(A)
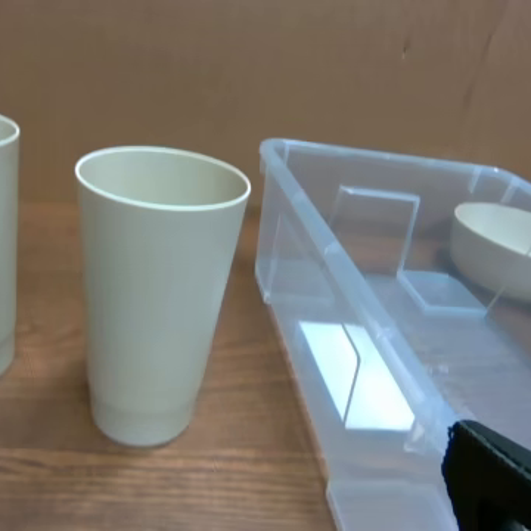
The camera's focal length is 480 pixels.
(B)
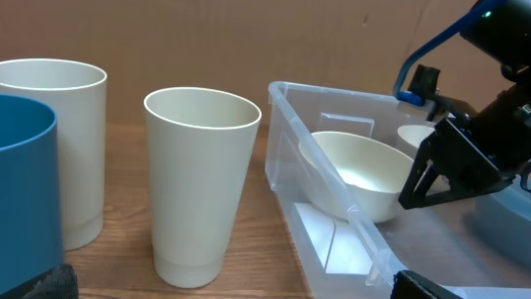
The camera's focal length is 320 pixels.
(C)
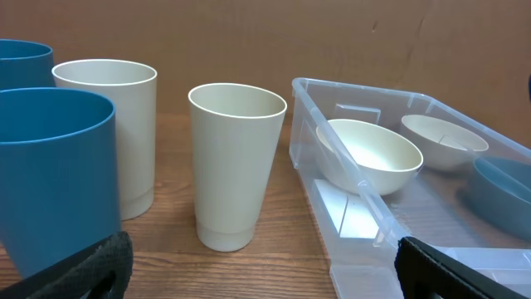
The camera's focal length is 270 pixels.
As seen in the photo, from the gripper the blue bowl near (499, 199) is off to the right.
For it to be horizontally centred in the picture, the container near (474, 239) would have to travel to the left.
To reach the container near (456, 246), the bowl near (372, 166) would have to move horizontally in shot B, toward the right.
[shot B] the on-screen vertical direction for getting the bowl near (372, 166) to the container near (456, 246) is down
